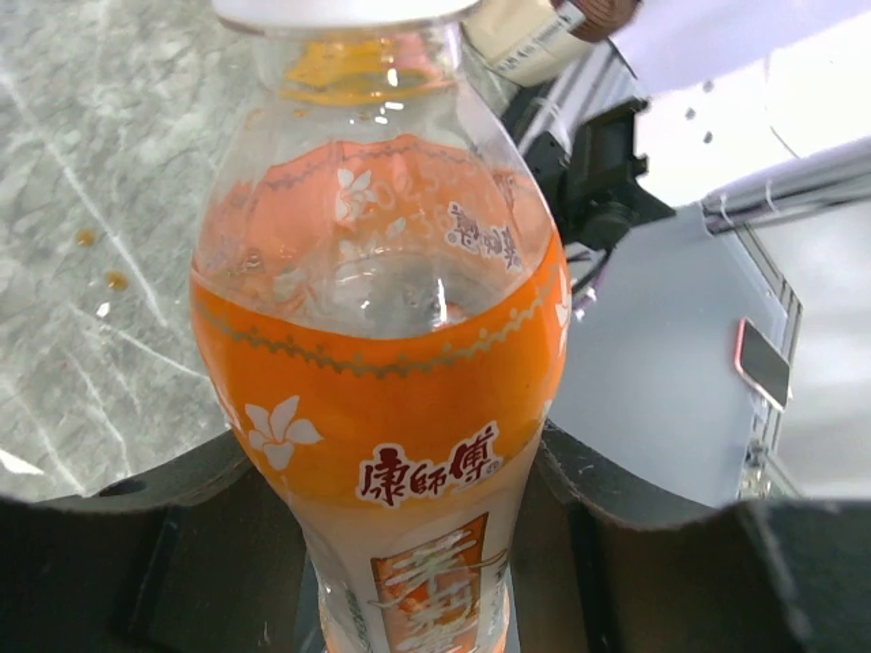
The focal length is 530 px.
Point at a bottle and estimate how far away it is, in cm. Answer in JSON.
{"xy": [379, 279], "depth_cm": 6.3}
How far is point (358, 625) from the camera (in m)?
0.108
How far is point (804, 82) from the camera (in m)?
0.278
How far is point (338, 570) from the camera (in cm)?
9.2
